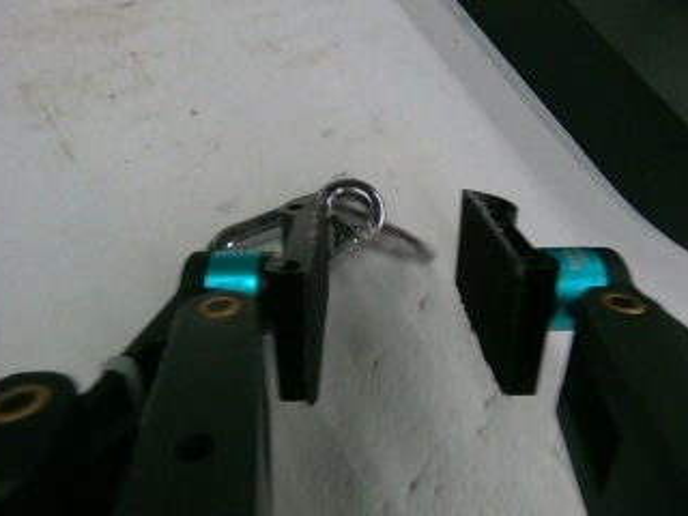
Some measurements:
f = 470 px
Q1. distance camera the clip at (353, 216)
A) 22 inches
B) 5 inches
C) 8 inches
D) 13 inches
A1. B

Q2. The spot at pixel (265, 52) or the spot at pixel (338, 216), farther from camera?
A) the spot at pixel (338, 216)
B) the spot at pixel (265, 52)
A2. B

Q3. How distant is the clip at (353, 216) from the spot at pixel (3, 295)? No need to be exact.
A3. 3 inches

Q4. I want to know how far the spot at pixel (643, 211) is from the spot at pixel (265, 52). No need to be exact.
A4. 5 inches

Q5. camera to the spot at pixel (89, 76) distance pls
No need to be exact.
A5. 5 inches

